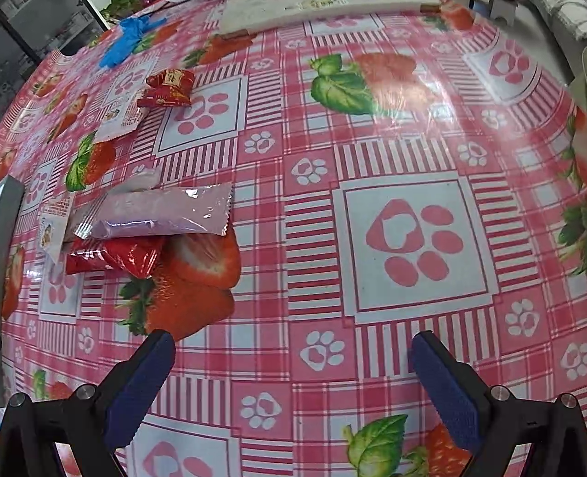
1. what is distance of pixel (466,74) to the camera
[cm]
15.9
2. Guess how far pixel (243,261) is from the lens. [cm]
14.1
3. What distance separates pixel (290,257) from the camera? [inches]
5.4
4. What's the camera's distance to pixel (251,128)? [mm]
176
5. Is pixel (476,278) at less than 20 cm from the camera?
Yes.
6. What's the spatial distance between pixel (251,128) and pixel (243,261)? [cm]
9.2
